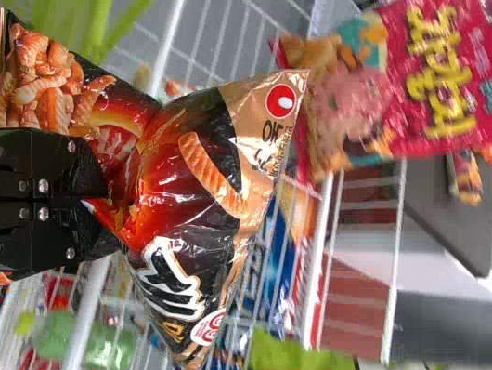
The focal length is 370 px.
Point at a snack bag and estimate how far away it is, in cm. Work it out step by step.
Location: (412, 79)
Edge pixels: (392, 1), (420, 155)
Span in the image = sqrt((420 - 392)^2 + (155 - 1)^2) = 157 px
True span: about 15.7 cm
Distance from the camera = focal length * true span / span in the image = 370 * 15.7 / 157 = 37.0 cm
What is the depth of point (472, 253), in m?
1.218
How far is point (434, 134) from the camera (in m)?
0.352
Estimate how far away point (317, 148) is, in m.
0.402
